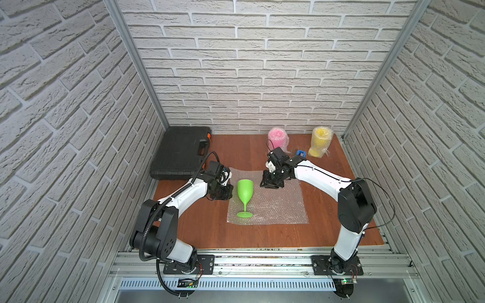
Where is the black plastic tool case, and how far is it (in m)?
(180, 154), 1.030 m
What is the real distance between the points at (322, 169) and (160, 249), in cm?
51.0
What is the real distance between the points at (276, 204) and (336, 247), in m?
0.33
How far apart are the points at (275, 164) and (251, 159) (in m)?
0.37
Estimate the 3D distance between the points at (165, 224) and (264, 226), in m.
0.53
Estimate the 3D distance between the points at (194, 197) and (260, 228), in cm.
42.1
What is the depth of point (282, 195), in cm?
95.2
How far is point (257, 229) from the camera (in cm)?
85.1
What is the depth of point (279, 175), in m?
0.74
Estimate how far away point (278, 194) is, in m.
0.95
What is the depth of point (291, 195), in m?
0.95
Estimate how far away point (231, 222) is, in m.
0.84
